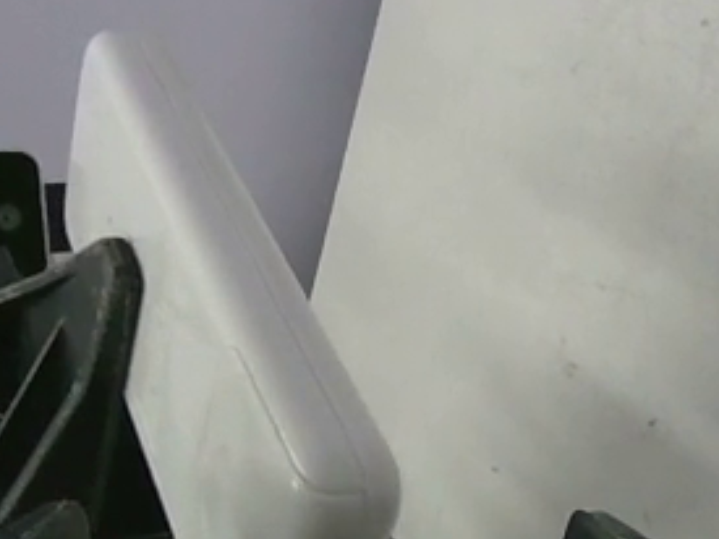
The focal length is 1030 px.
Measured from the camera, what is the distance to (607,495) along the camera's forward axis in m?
0.362

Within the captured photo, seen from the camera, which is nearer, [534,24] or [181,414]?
[181,414]

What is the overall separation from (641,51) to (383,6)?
26.0cm

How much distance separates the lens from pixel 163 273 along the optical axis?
181mm

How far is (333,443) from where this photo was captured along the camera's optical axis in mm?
137

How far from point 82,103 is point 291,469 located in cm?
11.7

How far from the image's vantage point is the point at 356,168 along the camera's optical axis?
0.628m

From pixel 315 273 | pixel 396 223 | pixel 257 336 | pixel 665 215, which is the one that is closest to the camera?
pixel 257 336

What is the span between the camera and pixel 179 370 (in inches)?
6.93

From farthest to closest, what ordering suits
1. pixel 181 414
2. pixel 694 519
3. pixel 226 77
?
pixel 226 77
pixel 694 519
pixel 181 414

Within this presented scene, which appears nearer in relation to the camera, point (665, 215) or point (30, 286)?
point (30, 286)

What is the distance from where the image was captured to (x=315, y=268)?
0.723m

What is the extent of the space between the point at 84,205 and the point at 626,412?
0.703ft

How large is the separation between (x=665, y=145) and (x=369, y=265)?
247 millimetres

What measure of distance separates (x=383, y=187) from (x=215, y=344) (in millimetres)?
429

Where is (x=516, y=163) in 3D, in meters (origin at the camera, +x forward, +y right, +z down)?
(0.455, 0.068, -0.045)

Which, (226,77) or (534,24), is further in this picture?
(226,77)

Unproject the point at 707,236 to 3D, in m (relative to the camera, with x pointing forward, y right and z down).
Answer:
(0.338, 0.112, -0.010)

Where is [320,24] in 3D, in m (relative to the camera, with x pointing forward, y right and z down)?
(0.671, -0.025, -0.152)

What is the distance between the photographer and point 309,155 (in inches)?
27.44

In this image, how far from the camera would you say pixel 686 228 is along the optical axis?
34.8 cm

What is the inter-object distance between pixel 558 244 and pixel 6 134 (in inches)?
14.47

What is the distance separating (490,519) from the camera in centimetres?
43.3
